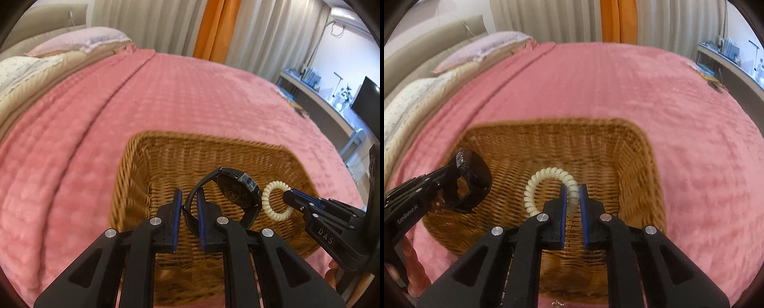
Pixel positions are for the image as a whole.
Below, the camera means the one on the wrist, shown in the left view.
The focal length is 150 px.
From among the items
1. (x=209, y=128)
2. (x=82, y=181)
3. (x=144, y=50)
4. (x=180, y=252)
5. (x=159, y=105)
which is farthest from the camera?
(x=144, y=50)

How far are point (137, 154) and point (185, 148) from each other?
0.067m

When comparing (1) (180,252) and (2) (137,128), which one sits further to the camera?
(2) (137,128)

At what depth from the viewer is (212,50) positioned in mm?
1416

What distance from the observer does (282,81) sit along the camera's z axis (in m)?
1.636

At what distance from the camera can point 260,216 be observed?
0.601 feet

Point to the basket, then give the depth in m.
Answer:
(133,175), 0.147 m

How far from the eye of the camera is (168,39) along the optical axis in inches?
49.92

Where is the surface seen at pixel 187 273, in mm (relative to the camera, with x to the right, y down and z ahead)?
(-2, 122, 117)

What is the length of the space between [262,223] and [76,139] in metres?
0.332

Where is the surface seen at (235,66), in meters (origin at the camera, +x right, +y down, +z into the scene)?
(0.598, -1.183, 1.574)

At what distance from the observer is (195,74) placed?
62.0 cm

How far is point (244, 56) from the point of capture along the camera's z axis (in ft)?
4.778

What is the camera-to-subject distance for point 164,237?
67 mm

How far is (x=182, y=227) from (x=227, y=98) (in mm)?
454

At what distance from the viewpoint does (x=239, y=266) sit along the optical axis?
1.73 inches

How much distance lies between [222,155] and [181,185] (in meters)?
0.074
